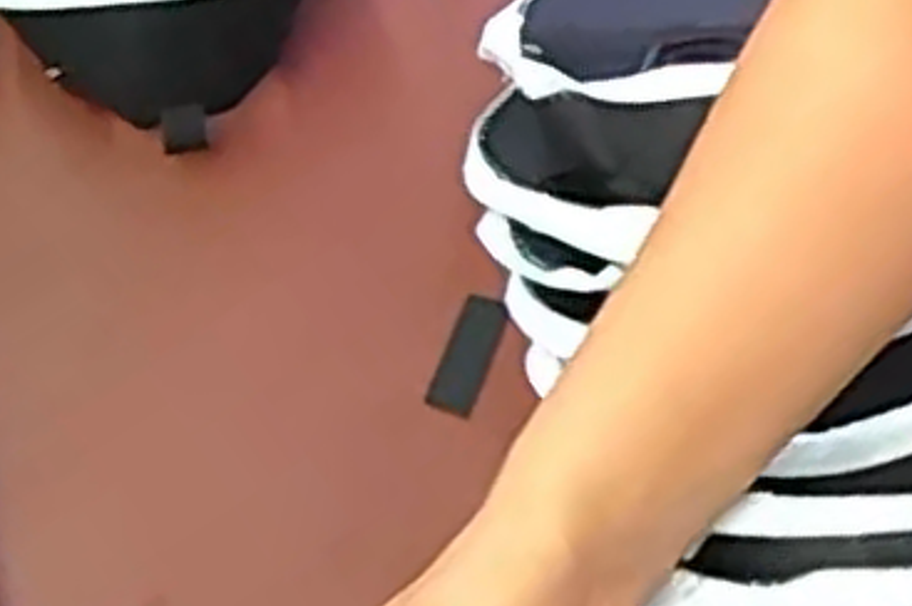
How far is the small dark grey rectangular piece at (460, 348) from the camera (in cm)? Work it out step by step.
Edge pixels: (492, 297), (444, 413)
Physical span ≈ 5.3 cm
Span in the image = sqrt((492 - 444)^2 + (413 - 297)^2) = 126 px
Focal length ≈ 1540 px
Distance = focal length * physical span / span in the image = 1540 * 5.3 / 126 = 64.8 cm
